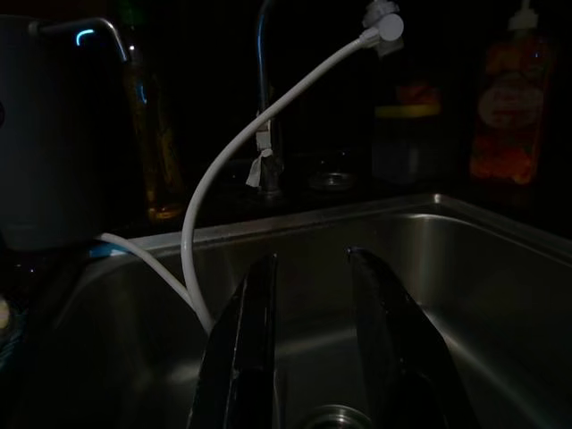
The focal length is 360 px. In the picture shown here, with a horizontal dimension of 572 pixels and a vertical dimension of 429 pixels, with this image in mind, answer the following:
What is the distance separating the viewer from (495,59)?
503 mm

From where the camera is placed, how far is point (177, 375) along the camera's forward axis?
0.47 m

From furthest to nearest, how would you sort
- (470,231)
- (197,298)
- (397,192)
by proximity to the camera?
(397,192) > (470,231) > (197,298)

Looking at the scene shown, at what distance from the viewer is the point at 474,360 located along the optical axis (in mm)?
476

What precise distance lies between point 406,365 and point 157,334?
45.7cm

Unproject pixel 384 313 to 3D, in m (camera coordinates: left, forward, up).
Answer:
(-0.021, 0.076, -0.022)

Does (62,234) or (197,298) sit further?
(62,234)

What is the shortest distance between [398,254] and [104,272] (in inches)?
15.75

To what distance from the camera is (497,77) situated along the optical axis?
506 millimetres

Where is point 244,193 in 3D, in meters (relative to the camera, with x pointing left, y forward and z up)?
(0.065, 0.567, 0.025)

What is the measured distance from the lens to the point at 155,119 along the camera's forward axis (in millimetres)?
448

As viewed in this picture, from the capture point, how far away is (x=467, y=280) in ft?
1.61

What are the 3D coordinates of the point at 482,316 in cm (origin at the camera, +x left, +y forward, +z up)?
(-26.2, 47.7, -14.4)

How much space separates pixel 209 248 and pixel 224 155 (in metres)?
0.15

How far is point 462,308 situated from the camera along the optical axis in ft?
1.66

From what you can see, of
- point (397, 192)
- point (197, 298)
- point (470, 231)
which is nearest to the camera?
point (197, 298)

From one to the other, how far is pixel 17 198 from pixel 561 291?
0.58 metres

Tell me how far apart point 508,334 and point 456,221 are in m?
0.16

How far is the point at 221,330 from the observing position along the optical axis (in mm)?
73

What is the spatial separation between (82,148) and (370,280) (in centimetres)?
41.5

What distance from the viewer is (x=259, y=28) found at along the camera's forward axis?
46.0 centimetres

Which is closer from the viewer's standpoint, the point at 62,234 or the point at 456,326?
the point at 62,234

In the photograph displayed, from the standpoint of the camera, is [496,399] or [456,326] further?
[456,326]
